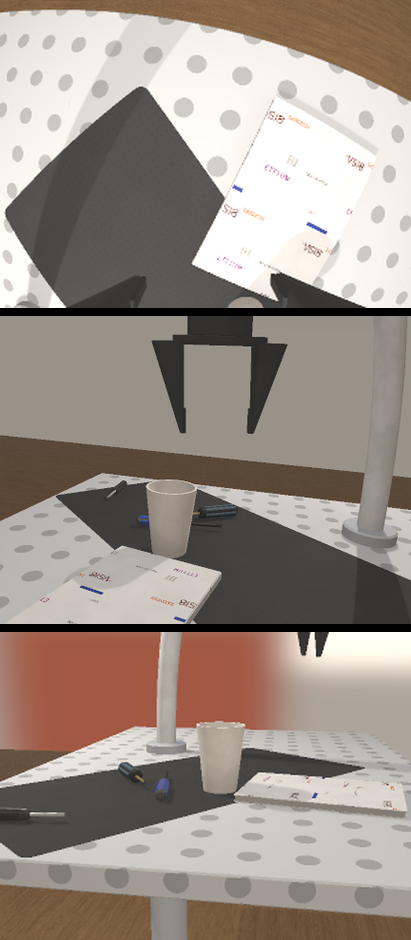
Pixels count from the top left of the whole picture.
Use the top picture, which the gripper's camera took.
Judging by eye, the surface at 251,215 is thirty centimetres from the camera.
The camera sees the book located at 286,202 at a depth of thirty centimetres.
The range from the camera to the surface at 325,161 is thirty centimetres.
The surface at 251,260 lies at roughly thirty centimetres from the camera.
